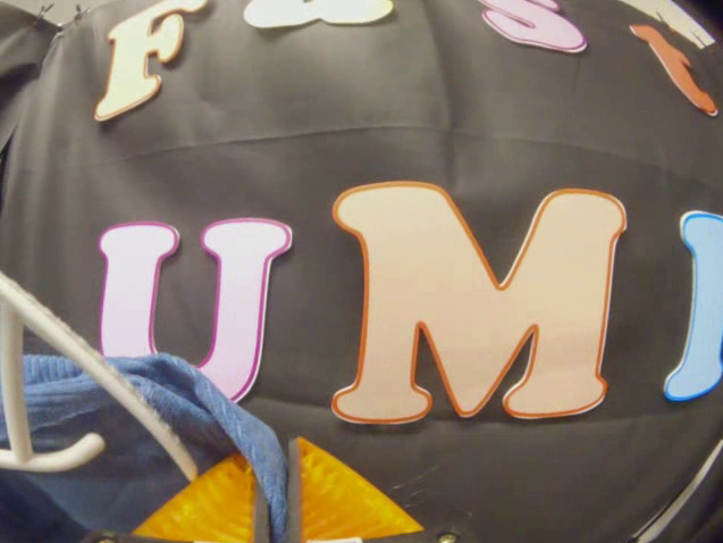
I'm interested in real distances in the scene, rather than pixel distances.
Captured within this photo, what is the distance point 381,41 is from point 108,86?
52.6 cm

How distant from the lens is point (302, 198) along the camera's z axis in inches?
17.21

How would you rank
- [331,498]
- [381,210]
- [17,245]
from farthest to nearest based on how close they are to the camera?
[17,245] > [381,210] > [331,498]

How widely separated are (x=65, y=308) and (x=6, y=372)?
0.538 metres

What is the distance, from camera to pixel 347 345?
0.401 m

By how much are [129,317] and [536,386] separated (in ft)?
1.774

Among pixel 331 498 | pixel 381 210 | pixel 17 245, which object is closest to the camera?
pixel 331 498

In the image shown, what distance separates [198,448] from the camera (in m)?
0.107

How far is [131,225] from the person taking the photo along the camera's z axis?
1.539 feet

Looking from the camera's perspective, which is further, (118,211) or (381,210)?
(118,211)

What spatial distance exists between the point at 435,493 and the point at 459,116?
518 millimetres

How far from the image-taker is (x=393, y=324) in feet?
1.287

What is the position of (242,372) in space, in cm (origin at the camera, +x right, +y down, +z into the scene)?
(-14.0, 13.8, 40.2)

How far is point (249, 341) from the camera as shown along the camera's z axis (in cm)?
41.3

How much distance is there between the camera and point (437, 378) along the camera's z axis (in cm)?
38.4

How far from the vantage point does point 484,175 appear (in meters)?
0.400

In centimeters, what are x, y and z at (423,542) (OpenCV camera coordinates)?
(2.0, 6.9, 6.1)

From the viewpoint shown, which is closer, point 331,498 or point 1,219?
point 331,498

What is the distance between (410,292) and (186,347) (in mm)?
289

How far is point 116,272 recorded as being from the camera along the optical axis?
0.449 meters

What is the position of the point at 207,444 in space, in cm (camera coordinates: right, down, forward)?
(-5.3, 7.2, 10.9)

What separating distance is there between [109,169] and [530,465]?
0.810m

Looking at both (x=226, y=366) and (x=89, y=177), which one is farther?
(x=89, y=177)
